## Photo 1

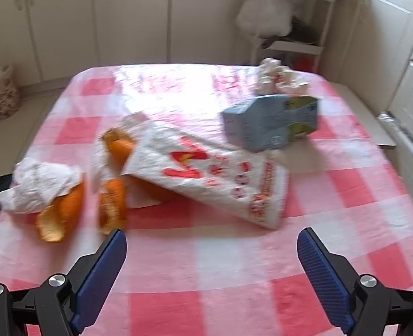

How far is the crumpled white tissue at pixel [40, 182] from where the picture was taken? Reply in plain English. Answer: Close to 18.4 centimeters.
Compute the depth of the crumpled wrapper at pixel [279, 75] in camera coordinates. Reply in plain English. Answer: Maybe 35.6 centimeters.
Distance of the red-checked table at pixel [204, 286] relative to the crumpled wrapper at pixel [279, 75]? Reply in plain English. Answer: Roughly 33.0 centimeters.
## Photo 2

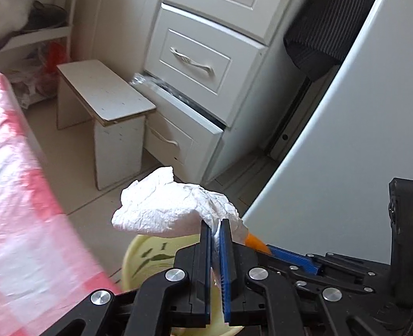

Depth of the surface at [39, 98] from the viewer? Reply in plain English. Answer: Maybe 79.2 centimeters.
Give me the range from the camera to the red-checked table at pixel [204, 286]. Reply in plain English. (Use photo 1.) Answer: The red-checked table at pixel [204, 286] sits about 16.7 centimeters away.
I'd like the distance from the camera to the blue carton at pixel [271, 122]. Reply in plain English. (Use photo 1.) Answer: About 25.9 centimeters from the camera.
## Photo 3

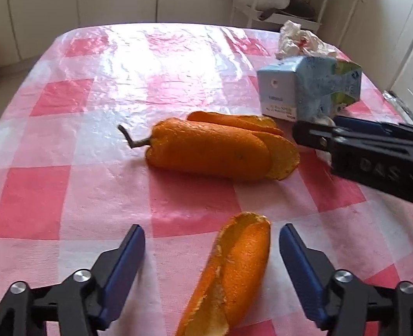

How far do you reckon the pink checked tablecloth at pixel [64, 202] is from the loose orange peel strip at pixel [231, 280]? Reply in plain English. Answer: It's about 10.8 centimeters.
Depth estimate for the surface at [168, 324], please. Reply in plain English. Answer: 9.8 centimeters, roughly.
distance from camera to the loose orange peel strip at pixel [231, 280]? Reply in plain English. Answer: It's roughly 9.7 centimeters from the lens.
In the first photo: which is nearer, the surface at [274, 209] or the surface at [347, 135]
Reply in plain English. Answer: The nearer one is the surface at [274, 209].
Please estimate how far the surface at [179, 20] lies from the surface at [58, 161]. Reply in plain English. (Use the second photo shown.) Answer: Estimated: 57.5 centimeters.
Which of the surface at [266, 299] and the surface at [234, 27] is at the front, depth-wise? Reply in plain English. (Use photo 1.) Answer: Should be the surface at [266, 299].
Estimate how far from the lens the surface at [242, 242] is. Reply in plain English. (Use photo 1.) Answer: Estimated at 19.5 centimeters.
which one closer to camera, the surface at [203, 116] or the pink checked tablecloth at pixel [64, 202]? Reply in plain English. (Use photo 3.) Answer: I'd say the pink checked tablecloth at pixel [64, 202].
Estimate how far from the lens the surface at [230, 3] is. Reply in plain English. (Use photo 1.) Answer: That's 90.7 centimeters.
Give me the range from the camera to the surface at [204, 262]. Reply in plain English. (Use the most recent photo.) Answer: It's 12.2 centimeters away.
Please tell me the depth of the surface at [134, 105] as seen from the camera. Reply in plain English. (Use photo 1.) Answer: Close to 31.9 centimeters.
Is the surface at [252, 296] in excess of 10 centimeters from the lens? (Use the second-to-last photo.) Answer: Nope.
